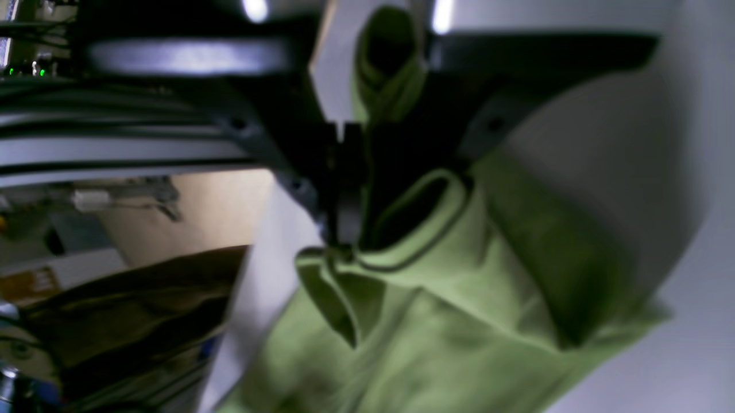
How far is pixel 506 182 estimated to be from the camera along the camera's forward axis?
0.513 feet

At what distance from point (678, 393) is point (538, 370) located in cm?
5.8

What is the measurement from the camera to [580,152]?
0.14 m

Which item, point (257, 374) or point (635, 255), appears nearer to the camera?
point (635, 255)

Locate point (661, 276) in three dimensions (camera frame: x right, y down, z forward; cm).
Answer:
(12.5, 3.0, 13.0)

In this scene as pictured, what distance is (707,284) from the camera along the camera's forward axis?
0.12 metres

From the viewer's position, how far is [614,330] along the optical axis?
13.7cm

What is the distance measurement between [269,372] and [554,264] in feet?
0.91

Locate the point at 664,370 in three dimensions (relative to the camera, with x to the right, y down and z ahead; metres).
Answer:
(0.131, 0.073, 0.131)

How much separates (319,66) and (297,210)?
0.396 feet

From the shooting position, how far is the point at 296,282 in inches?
10.79

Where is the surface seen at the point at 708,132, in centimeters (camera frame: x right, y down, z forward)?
(13.3, -2.9, 11.5)

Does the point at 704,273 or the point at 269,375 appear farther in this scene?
the point at 269,375

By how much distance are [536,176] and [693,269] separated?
70mm

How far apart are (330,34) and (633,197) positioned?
0.677ft

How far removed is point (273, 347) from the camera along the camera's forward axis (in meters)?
0.29

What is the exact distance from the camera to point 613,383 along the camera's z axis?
0.14m

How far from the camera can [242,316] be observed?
33.0 cm

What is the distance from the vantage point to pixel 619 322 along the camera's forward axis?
0.14 m

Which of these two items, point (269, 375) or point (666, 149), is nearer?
point (666, 149)

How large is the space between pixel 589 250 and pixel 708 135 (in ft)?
0.21
